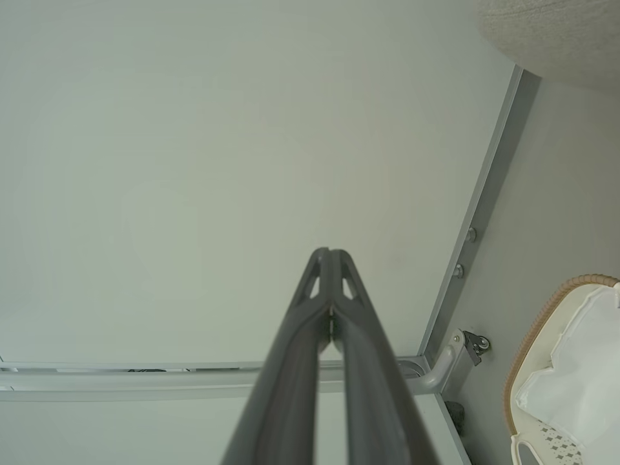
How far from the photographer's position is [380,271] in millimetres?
761

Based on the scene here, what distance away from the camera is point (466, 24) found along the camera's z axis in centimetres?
51.5

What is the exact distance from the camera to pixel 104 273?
0.695 meters

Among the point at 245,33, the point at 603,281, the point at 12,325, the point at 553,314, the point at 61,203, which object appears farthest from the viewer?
the point at 12,325

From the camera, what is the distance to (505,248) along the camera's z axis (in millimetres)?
675

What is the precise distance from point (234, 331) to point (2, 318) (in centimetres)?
53.7

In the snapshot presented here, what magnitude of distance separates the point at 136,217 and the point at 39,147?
0.644 ft

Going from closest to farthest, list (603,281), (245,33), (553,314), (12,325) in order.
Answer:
(603,281) → (553,314) → (245,33) → (12,325)

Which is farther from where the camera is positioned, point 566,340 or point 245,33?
point 245,33

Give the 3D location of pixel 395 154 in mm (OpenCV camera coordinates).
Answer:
(170, -153, 622)

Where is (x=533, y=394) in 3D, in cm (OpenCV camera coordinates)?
(32.4, 23.5, 44.0)

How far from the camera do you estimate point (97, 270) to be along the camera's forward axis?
68.8 centimetres

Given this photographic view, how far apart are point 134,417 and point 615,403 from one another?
2.866 ft

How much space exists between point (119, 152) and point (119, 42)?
179mm

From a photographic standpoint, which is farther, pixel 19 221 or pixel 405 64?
pixel 19 221

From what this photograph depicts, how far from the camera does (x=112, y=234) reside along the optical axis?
0.652 metres

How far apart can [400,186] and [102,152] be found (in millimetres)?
568

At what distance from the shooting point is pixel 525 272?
61.3 cm

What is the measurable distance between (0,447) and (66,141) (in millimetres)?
642

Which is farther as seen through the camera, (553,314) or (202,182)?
(202,182)

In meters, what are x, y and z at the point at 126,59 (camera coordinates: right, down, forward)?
(-0.294, -0.278, 0.508)

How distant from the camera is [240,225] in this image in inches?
26.52

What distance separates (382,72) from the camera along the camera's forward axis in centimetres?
54.7
